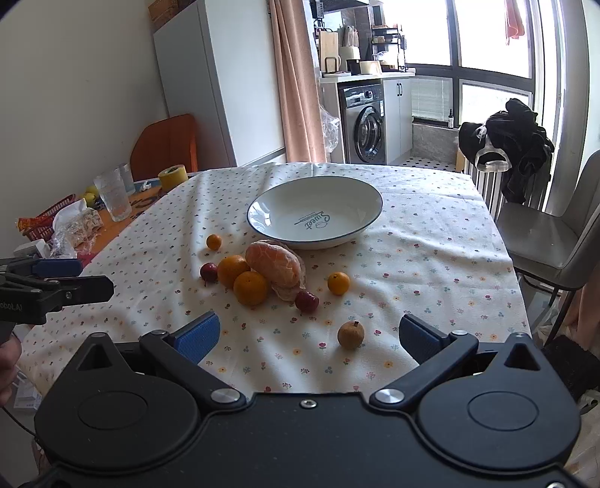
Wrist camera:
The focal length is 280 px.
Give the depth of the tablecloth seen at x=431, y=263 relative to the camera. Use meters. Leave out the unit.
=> 0.335
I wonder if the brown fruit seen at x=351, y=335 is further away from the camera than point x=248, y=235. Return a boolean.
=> false
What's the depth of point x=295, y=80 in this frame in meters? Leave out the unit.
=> 1.222
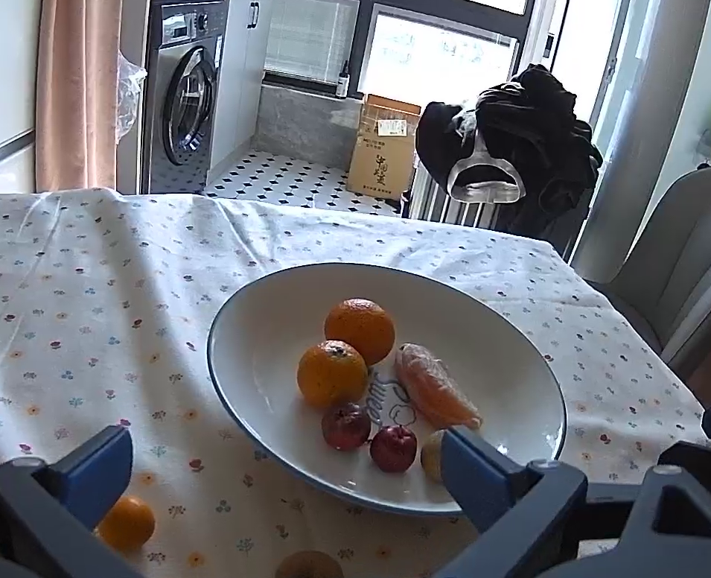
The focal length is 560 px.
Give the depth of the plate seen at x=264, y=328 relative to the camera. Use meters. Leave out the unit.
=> 0.332
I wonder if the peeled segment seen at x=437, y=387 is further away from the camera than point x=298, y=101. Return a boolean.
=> false
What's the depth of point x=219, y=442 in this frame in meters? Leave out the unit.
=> 0.271
